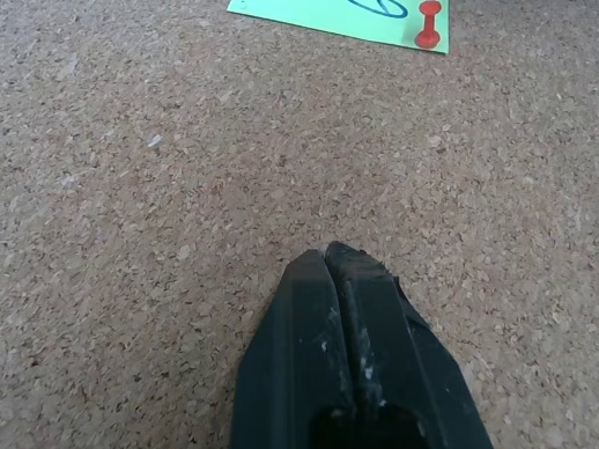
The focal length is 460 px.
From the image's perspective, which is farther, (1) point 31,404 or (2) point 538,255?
(2) point 538,255

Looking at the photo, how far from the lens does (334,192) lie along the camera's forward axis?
0.388ft

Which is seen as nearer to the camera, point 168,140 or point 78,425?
point 78,425

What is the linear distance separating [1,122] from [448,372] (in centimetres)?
12.9

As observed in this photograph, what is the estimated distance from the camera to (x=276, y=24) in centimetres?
15.4

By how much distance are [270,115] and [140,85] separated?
0.040 metres

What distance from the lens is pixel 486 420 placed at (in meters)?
0.091

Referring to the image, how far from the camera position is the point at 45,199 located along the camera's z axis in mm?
112

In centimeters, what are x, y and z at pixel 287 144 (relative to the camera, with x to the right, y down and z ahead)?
(-0.3, -2.2, 12.6)

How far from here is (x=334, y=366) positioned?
6.2 cm

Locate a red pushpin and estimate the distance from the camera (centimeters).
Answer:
(428, 22), 14.5 centimeters

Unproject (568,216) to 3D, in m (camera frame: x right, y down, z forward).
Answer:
(0.070, -0.002, 0.119)

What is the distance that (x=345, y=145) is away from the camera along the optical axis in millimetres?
127

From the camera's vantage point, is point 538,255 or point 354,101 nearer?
point 538,255

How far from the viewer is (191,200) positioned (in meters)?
0.114

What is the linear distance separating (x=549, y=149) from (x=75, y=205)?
0.425ft

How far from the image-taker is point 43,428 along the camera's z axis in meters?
0.085

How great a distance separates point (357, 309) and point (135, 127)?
0.284 feet
